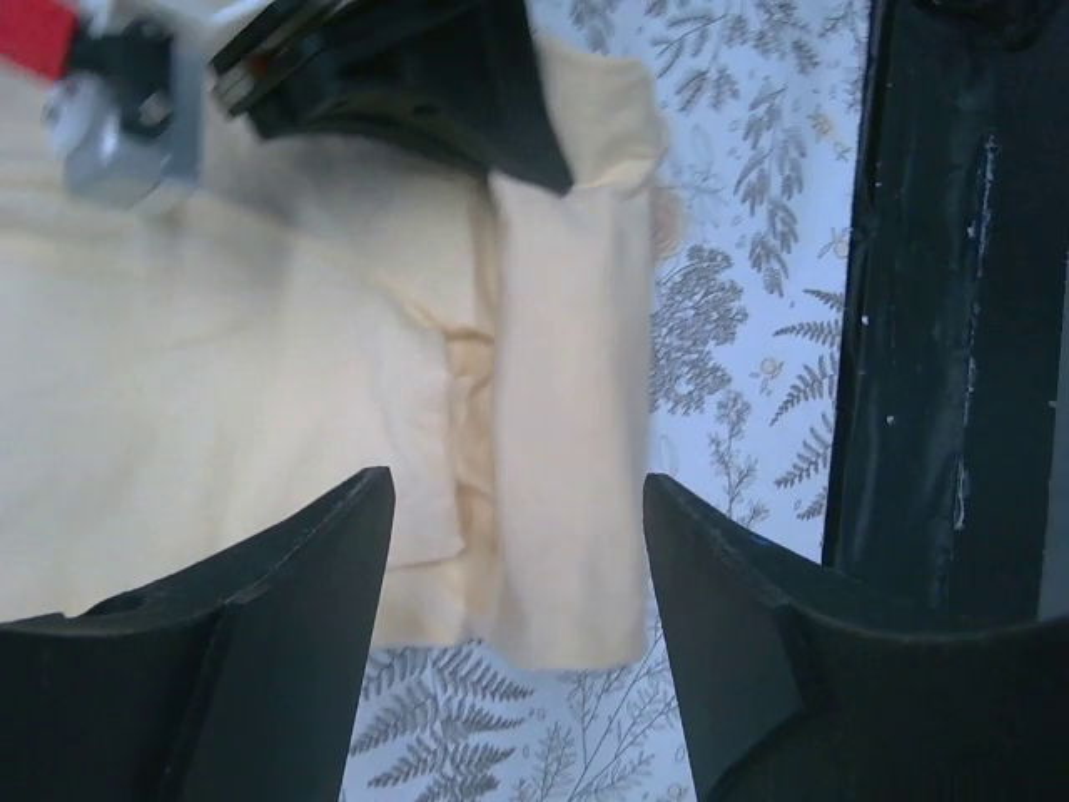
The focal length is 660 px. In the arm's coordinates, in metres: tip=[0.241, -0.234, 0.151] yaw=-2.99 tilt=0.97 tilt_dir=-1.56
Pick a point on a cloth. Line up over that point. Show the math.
Cloth: pixel (351, 308)
Where the gripper would land: (458, 474)
Gap right in the picture ≈ -0.044 m
Gap up in the picture ≈ 0.067 m
Picture right, in the arm's axes = (cos(yaw), sin(yaw)) = (cos(-2.99), sin(-2.99)) = (-0.989, -0.151)
Picture up, in the arm's axes = (-sin(yaw), cos(yaw)) = (0.151, -0.989)
Move = gap right × picture right + gap up × picture up = -0.044 × (-0.989, -0.151) + 0.067 × (0.151, -0.989) = (0.054, -0.060) m
Goal = tip + move = (0.241, -0.234) + (0.054, -0.060) = (0.295, -0.294) m
Length of the move = √(0.054² + (-0.060)²) = 0.081 m
Lined up before the move (within 0.02 m)? 0.081 ≥ 0.02, so no
